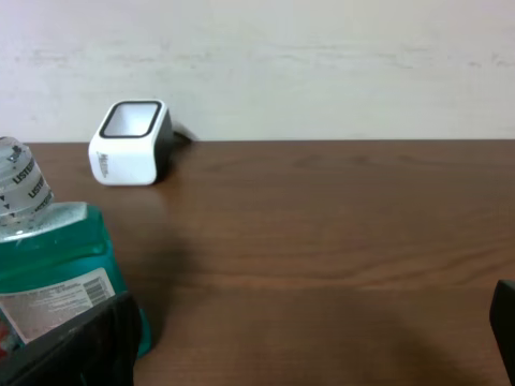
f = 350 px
The lateral correction needed for the blue bottle at (42, 266) is to the left.
The gripper's remaining advance to be level with the blue bottle at (42, 266) is 8.8 cm.
